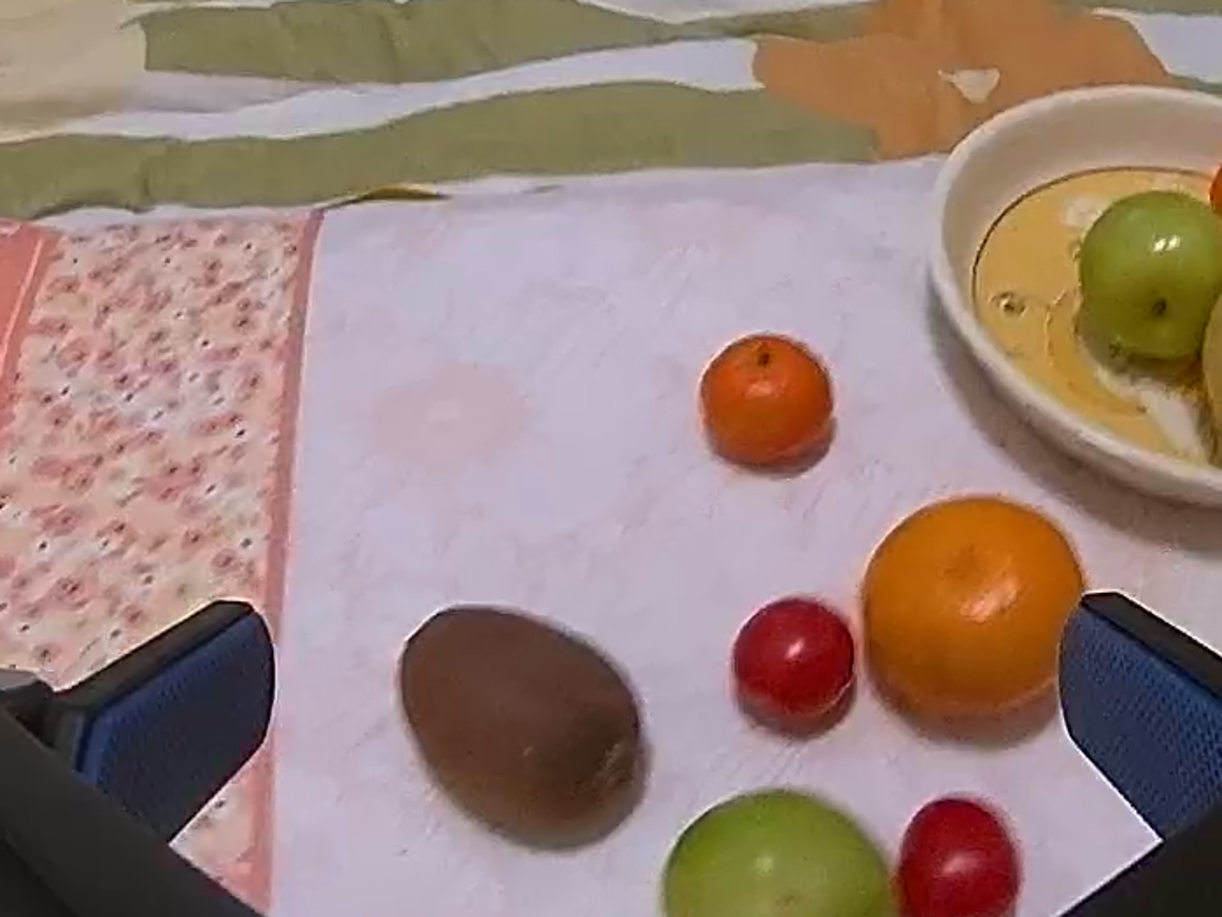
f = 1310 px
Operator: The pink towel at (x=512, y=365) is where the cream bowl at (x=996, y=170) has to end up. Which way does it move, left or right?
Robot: left
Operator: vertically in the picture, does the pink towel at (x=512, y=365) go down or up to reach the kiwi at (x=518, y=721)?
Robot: down
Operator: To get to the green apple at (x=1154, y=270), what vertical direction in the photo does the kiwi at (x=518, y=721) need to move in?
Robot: up
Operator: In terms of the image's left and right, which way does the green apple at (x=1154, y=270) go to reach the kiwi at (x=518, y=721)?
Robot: left
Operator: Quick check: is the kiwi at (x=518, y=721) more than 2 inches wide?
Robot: yes
